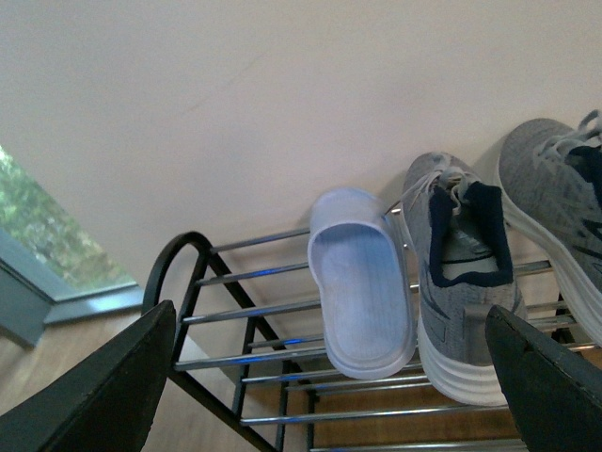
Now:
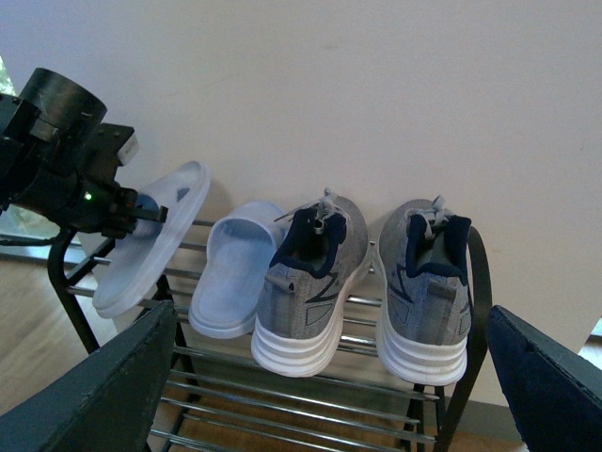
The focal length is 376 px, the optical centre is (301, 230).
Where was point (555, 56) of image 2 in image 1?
out of view
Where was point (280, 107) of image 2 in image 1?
[192, 120]
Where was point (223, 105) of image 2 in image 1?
[134, 141]
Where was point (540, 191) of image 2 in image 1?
[518, 103]
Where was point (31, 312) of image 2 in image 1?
hidden
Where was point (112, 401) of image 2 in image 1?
on the gripper
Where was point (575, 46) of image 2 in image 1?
out of view
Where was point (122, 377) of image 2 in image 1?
on the gripper
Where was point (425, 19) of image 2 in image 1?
out of view
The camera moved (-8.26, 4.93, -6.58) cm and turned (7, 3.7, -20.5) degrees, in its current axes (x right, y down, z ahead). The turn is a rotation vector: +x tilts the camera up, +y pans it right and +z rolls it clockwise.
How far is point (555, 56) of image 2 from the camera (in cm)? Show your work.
Match in image 1: out of view, so can't triangulate
Estimated depth ≈ 41.0 cm
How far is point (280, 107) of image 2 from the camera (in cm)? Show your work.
Match in image 1: (192, 120)
Lens distortion: small
Corrected for the turn = (192, 120) rotated by (-7, -3.7, 20.5) degrees = (207, 131)
Disparity in x = 207 - 280 = -73 px
Pixels from centre = 207 - 301 = -94 px
Depth = (focal length · move right - pixels from centre · move ahead) / disparity = (376 · (-8.26) - (-94) · (-6.58)) / (-73) = (-3105.76 - 618.52) / (-73) = -3724.28 / (-73) = 51.0 cm
